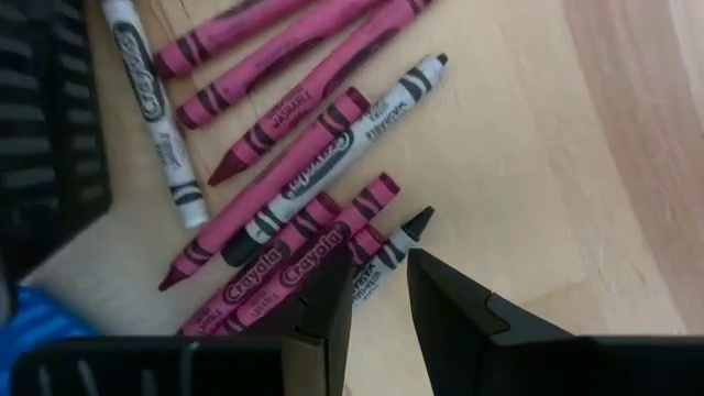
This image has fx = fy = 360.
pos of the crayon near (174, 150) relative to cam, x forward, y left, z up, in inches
(4.3, 2.1, 0.6)
